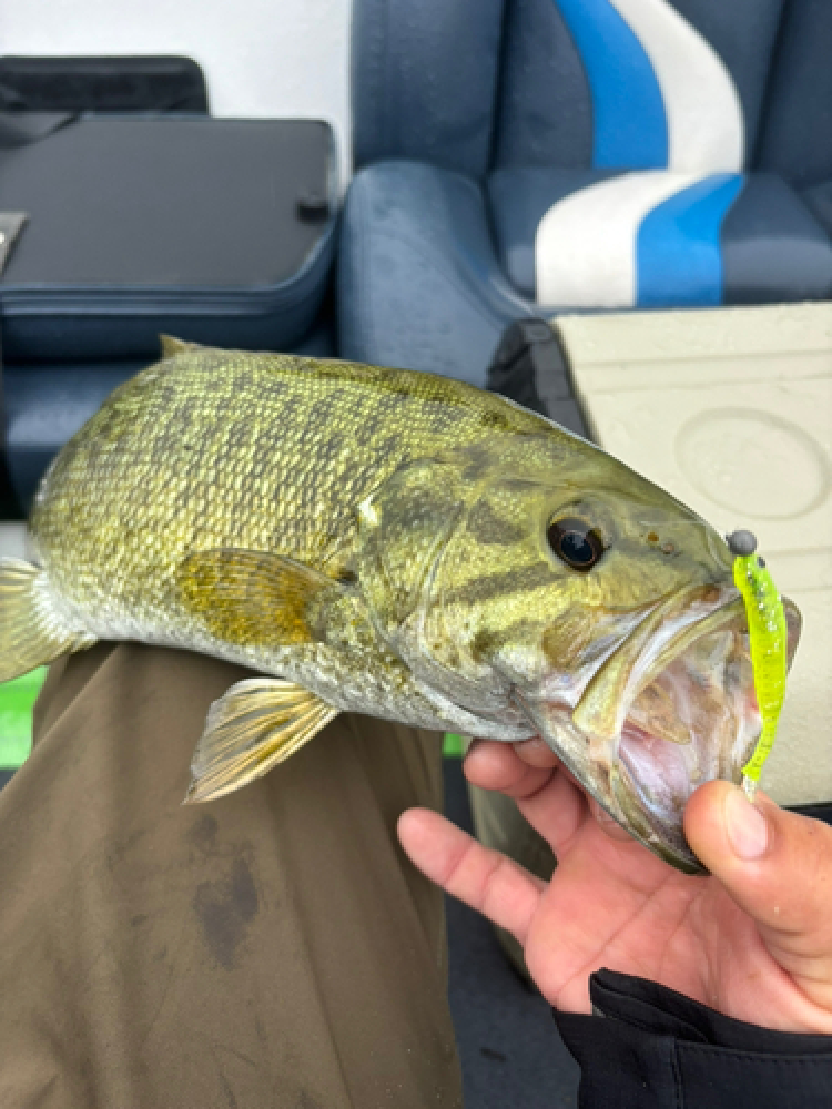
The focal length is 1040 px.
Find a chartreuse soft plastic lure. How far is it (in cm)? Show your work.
Location: (762, 646)
Opposite edges: (751, 533), (753, 799)
Size in the image = √((753 - 751)² + (799 - 533)²) = 266 px
Actual size ≈ 7.0 cm
Distance = focal length × actual size / size in the image = 1040 × 7.0 / 266 = 27.4 cm
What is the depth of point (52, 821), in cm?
38.9
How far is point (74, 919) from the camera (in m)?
0.360
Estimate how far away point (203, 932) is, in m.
0.362
